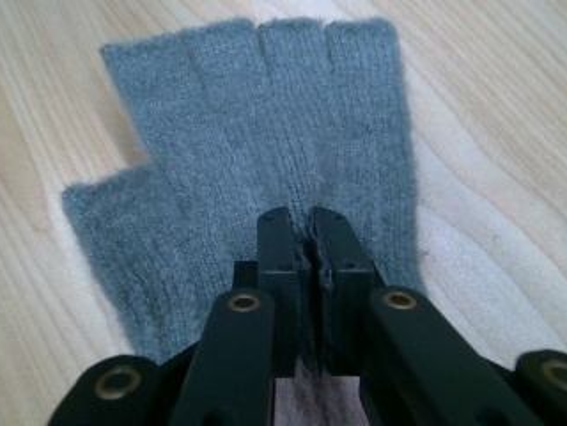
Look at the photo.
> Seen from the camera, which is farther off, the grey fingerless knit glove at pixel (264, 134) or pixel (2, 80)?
pixel (2, 80)
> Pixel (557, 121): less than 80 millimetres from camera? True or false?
false
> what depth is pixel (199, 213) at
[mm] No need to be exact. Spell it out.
ninety-six millimetres
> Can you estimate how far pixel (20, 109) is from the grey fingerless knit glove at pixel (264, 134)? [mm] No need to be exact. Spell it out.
ninety-three millimetres
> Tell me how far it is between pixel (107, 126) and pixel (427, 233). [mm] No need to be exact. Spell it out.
one hundred twelve millimetres
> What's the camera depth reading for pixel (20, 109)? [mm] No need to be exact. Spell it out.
one hundred thirty millimetres
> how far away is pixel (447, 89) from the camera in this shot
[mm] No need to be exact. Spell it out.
one hundred thirty-four millimetres
